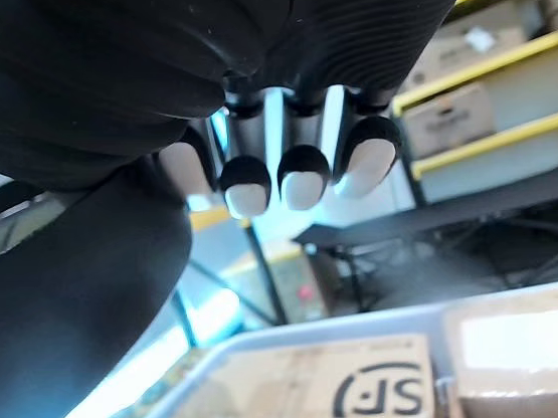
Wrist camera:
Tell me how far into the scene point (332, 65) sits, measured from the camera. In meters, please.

0.080 meters

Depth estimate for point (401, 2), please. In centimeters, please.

6.4 centimeters

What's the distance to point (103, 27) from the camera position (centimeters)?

4.4 centimeters

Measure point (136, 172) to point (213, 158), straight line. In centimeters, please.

2.6 centimeters

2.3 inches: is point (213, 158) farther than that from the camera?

yep

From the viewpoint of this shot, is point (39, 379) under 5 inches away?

yep

